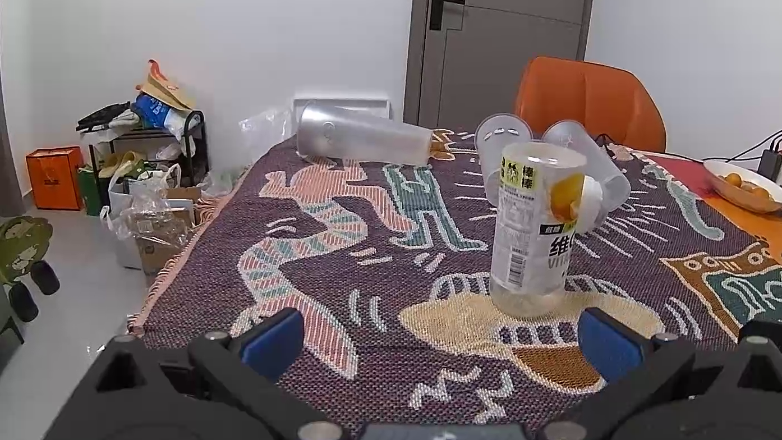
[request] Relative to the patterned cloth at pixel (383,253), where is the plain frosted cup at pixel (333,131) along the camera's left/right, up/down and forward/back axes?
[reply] left 96 millimetres, up 148 millimetres, forward 171 millimetres
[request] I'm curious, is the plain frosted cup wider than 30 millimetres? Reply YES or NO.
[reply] YES
